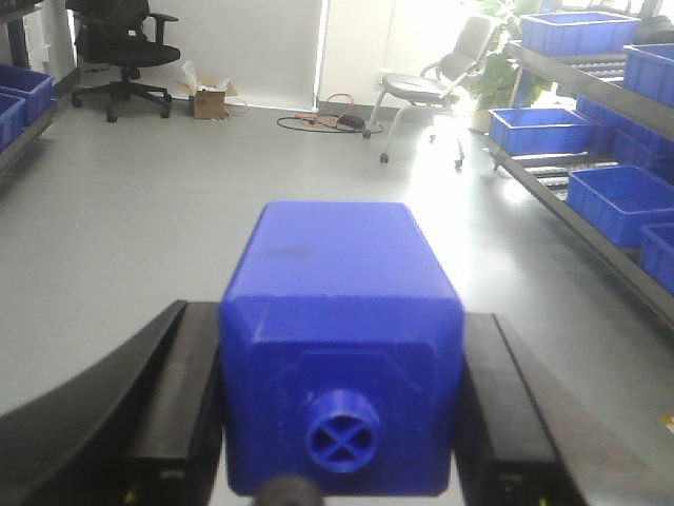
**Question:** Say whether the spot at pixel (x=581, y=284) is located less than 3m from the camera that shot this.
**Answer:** Yes.

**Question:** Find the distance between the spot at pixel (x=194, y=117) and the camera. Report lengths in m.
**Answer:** 3.376m.

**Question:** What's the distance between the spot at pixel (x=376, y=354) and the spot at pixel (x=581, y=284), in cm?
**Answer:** 227.7cm.

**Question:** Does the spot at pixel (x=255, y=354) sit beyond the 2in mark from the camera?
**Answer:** Yes.

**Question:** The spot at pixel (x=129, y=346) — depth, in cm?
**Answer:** 10.1cm.

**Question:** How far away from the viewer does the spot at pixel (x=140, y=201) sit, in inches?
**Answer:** 90.9in.

